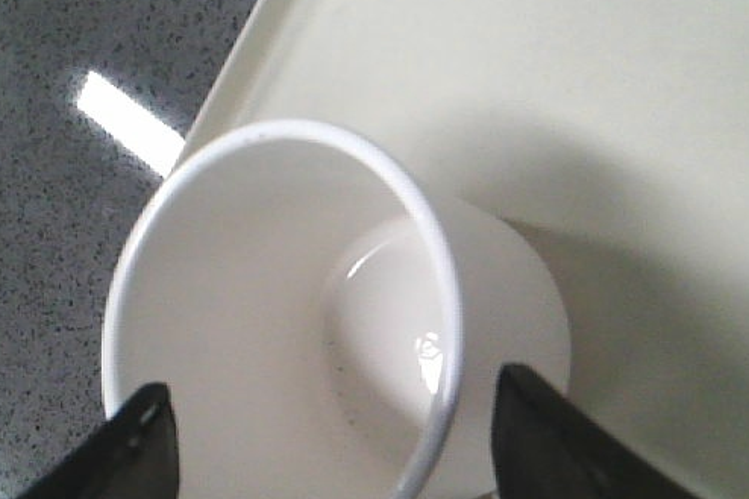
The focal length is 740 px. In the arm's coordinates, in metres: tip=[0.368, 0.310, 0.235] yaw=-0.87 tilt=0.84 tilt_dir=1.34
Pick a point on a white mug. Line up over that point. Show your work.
White mug: pixel (329, 311)
Where the gripper would land: (422, 432)
Gap right in the picture ≈ -0.077 m
Gap up in the picture ≈ 0.041 m
Picture right, in the arm's axes = (cos(yaw), sin(yaw)) = (cos(-0.87), sin(-0.87)) = (0.645, -0.764)
Picture up, in the arm's axes = (-sin(yaw), cos(yaw)) = (0.764, 0.645)
Move = gap right × picture right + gap up × picture up = -0.077 × (0.645, -0.764) + 0.041 × (0.764, 0.645) = (-0.018, 0.085) m
Goal = tip + move = (0.368, 0.310) + (-0.018, 0.085) = (0.350, 0.395) m
Distance to move = √((-0.018)² + 0.085²) = 0.087 m
Lined up before moving (within 0.02 m)? 0.087 ≥ 0.02, so no
